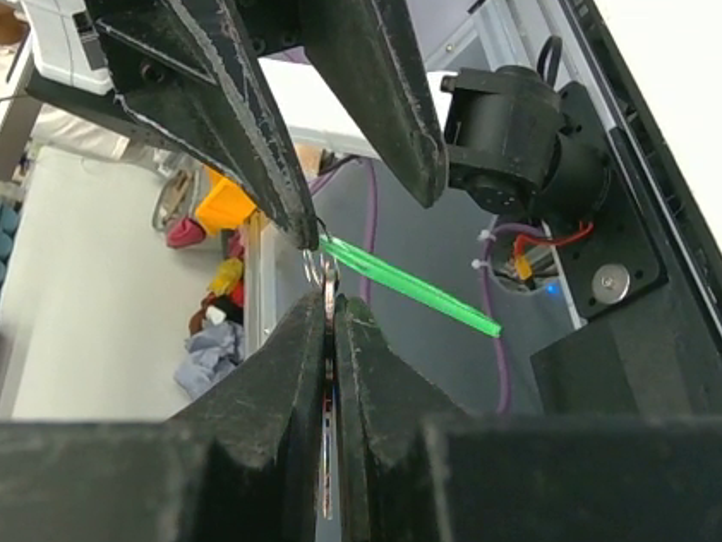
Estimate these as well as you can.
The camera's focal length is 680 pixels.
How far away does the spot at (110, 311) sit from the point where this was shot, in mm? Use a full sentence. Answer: Measured from the camera, the spot at (110, 311) is 2502 mm away.
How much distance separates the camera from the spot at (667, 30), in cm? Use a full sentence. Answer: The distance between the lens and the spot at (667, 30) is 51 cm.
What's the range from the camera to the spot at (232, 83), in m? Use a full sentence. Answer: The distance from the camera to the spot at (232, 83) is 0.13 m.
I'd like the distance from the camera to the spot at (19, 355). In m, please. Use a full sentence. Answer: The spot at (19, 355) has a depth from the camera of 2.22 m.
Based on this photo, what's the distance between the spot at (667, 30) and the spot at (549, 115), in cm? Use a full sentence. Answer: The direct distance between the spot at (667, 30) and the spot at (549, 115) works out to 16 cm.
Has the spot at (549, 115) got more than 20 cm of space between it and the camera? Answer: yes
